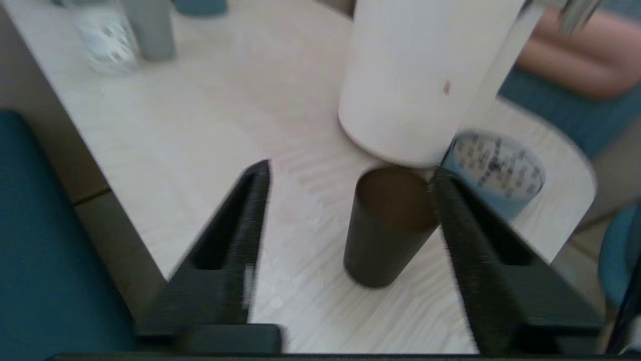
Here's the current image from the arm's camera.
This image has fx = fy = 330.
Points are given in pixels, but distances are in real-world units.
distance between the spot at pixel (3, 284) and the spot at pixel (355, 206) ... 0.760 m.
Distance (the spot at pixel (354, 268), the spot at pixel (450, 87)) ... 0.234 m.
range delta the spot at pixel (354, 268) minus the spot at pixel (355, 206) ... 0.050 m.
distance the spot at pixel (405, 301) to the spot at pixel (244, 37) ... 0.663 m.
the spot at pixel (3, 284) compared to the spot at pixel (23, 108), nearer ... The spot at pixel (3, 284).
deeper object, the spot at pixel (450, 87) vs the spot at pixel (244, 37) ... The spot at pixel (244, 37).
